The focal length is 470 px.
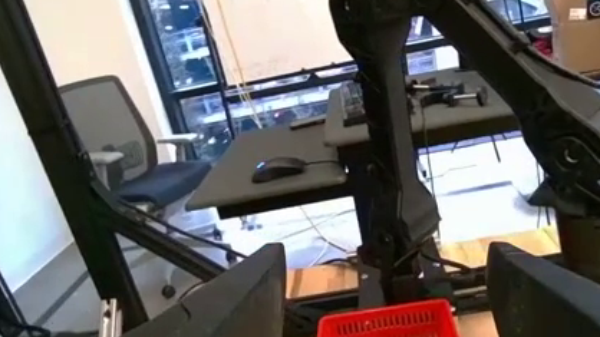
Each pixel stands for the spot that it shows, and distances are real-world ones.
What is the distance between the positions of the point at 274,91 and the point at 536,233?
8.666 feet

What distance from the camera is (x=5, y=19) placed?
1.683 feet

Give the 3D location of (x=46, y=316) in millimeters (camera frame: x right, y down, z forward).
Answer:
(-1352, 797, 2610)

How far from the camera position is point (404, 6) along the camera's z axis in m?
0.420

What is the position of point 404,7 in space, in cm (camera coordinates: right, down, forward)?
(9.6, -14.7, 42.1)

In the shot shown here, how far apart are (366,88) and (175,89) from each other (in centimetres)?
336.6

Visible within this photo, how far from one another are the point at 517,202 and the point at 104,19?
2.958 metres

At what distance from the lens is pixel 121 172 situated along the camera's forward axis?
2.552 metres

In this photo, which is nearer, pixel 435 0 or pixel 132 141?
pixel 435 0

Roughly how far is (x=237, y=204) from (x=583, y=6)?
71.34 inches

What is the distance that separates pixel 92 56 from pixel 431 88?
2.877 metres

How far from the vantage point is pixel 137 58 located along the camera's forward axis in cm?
343.7

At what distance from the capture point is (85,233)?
583 millimetres

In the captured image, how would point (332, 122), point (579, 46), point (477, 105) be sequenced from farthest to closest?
point (579, 46) → point (332, 122) → point (477, 105)

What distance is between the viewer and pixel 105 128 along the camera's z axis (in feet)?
8.470

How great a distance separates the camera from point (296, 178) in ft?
3.394

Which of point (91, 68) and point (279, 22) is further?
point (91, 68)

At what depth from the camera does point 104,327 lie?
0.596 m

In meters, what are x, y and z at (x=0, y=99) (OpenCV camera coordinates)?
(-1.768, -0.407, 2.954)

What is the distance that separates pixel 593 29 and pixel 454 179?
1372 millimetres

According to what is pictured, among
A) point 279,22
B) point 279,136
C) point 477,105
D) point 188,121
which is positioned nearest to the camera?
point 477,105

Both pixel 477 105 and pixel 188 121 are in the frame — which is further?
pixel 188 121

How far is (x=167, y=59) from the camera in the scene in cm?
360.6
